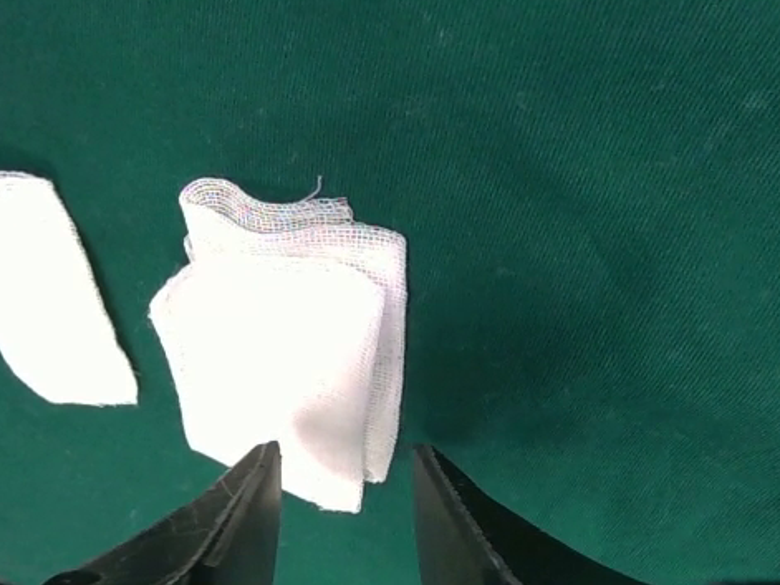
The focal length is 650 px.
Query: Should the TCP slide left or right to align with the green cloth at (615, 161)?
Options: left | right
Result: right
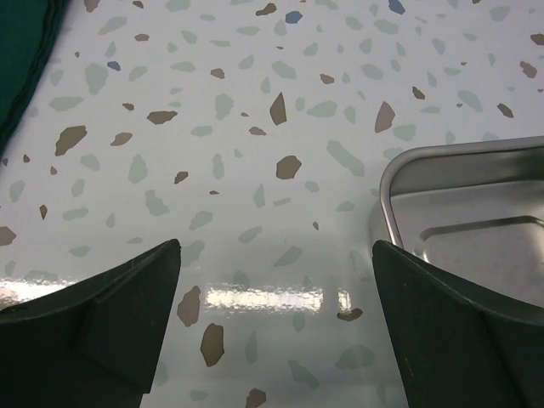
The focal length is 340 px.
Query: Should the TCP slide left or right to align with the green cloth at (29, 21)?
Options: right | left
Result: left
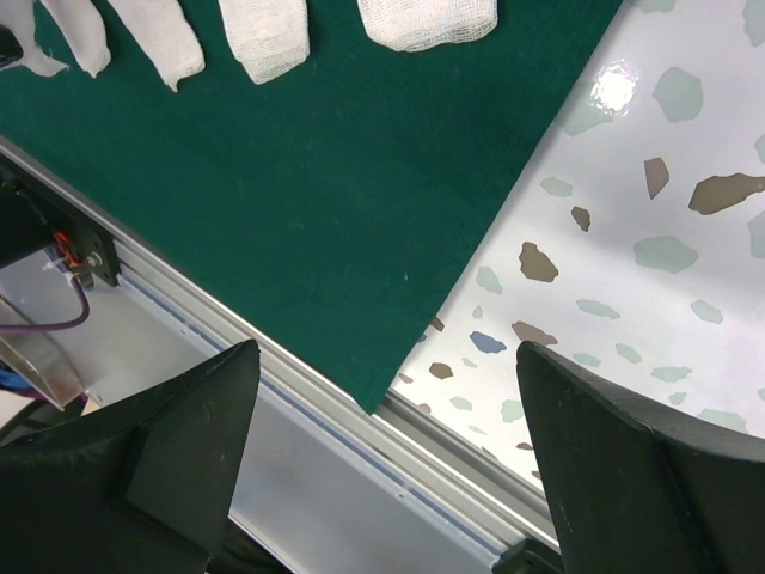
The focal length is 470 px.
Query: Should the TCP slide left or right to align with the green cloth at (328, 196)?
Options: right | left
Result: left
